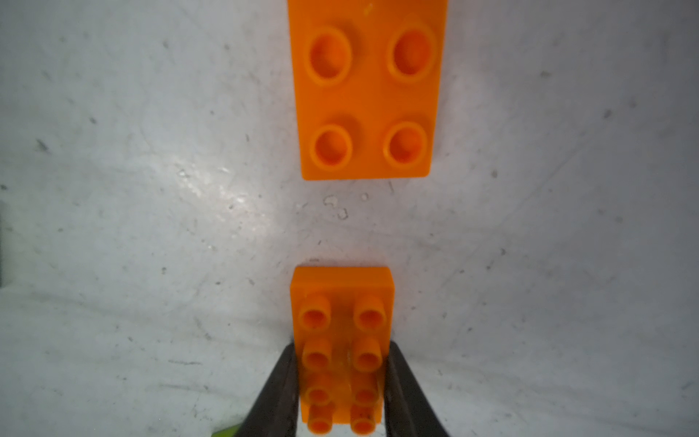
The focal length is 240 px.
How far from the camera would you say the orange brick seen at 342,325 is? 7.8 centimeters, roughly.
Q: distance between pixel 401,290 and the orange brick seen at 342,325? My estimate is 2.3 centimeters.
depth from camera for pixel 294,375 Approximately 7.8 centimeters.
From where this photo was taken, how far away is pixel 600,416? The depth is 10.8 centimeters.
Which one is less deep in the scene, pixel 356,321 or pixel 127,347? Pixel 356,321 is closest.
From this vantage point, how far off is pixel 270,115? Depth: 6.4 centimeters.
What's the 3D distance pixel 356,321 to pixel 270,115? My estimate is 5.9 centimeters.
